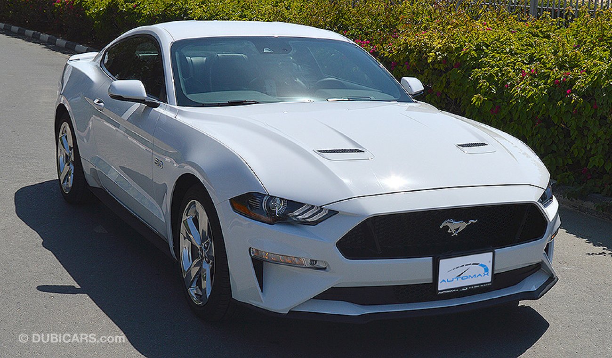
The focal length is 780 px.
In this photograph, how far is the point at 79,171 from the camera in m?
5.95

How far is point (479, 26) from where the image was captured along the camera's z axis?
8703mm

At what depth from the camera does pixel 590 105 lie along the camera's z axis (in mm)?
6332

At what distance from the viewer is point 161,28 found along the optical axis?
5.28 metres

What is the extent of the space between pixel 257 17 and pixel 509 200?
9.24 meters

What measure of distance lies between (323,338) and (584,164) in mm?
3710

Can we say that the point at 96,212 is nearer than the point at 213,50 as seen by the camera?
No

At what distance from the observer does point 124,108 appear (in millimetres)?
5023

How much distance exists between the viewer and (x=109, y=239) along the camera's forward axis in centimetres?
543

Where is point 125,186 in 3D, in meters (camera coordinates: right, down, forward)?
(-1.16, 0.05, 4.99)

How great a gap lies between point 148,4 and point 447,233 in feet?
41.6

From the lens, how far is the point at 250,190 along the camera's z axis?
11.8ft

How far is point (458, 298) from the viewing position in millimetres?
3646

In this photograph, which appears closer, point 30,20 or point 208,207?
point 208,207

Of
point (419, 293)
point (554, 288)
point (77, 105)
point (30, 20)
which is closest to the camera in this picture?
point (419, 293)

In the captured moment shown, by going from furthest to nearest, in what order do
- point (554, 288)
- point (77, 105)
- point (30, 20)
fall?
point (30, 20) > point (77, 105) > point (554, 288)

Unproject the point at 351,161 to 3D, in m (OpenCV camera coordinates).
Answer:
(0.22, -0.08, 3.73)

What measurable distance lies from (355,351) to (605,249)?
2.61m

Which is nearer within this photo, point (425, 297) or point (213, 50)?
point (425, 297)

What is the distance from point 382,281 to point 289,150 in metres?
0.81

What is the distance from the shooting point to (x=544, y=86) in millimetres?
6758

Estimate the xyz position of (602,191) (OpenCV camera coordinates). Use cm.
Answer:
(247, 10, 650)

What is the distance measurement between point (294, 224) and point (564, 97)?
12.8 ft
